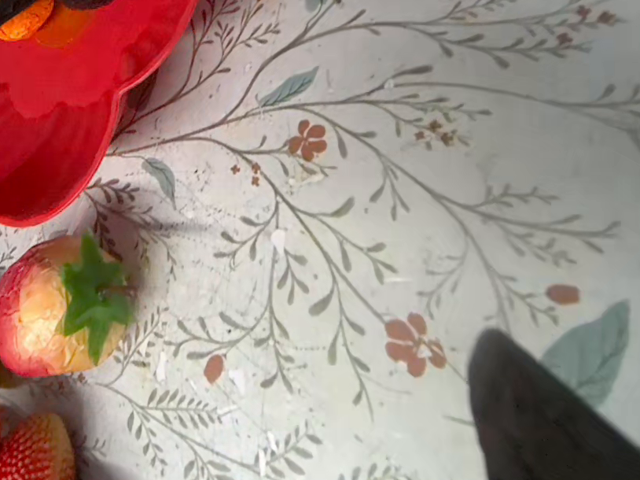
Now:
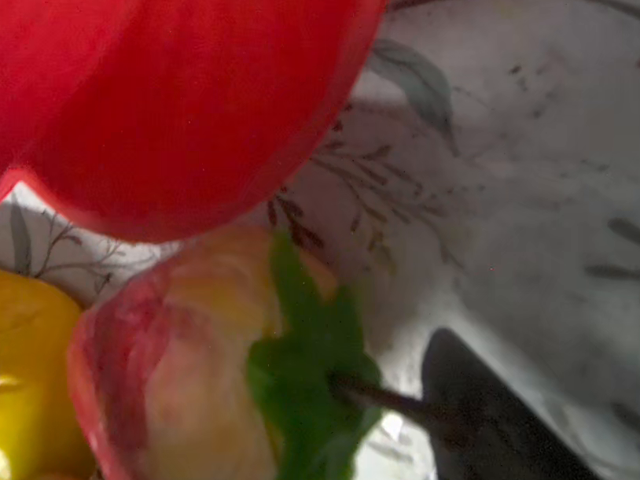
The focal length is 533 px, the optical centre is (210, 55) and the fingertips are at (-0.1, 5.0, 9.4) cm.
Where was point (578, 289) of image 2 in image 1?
[211, 264]
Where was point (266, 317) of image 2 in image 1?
[74, 261]
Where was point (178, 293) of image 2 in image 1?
[41, 252]
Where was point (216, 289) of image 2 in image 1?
[56, 249]
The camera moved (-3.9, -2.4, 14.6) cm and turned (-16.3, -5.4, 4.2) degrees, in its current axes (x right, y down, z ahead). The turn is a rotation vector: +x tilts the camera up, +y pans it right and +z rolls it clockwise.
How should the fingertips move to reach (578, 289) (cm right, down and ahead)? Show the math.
Match in image 1: (211, 264)
Lens distortion: small
Corrected for the turn = (211, 264) rotated by (16.3, 5.4, -4.2) degrees = (269, 101)
Shift in x = 269 - 578 = -309 px
Pixels from centre = 269 - 210 = 59 px
Depth = (focal length * move right - pixels from centre * move ahead) / shift = (533 * (-3.9) - 59 * 14.6) / (-309) = (-2078.7 - 861.4) / (-309) = -2940.1 / (-309) = 9.5 cm
Right of the camera: about 6.6 cm
Down from the camera: about 3.9 cm
Offset = (right, down, depth) - fingertips = (6.6, 3.9, 9.5) - (-0.1, 5.0, 9.4) = (6.7, -1.1, 0.1) cm
Between the fingers? no
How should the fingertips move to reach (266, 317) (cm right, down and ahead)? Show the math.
Match in image 1: (74, 261)
Lens distortion: small, but non-square pixels can throw off triangulation
Estimated depth: about 8.7 cm
Right of the camera: about 0.9 cm
Down from the camera: about 4.0 cm
Offset = (right, down, depth) - fingertips = (0.9, 4.0, 8.7) - (-0.1, 5.0, 9.4) = (1.0, -1.0, -0.7) cm
Between the fingers? maybe
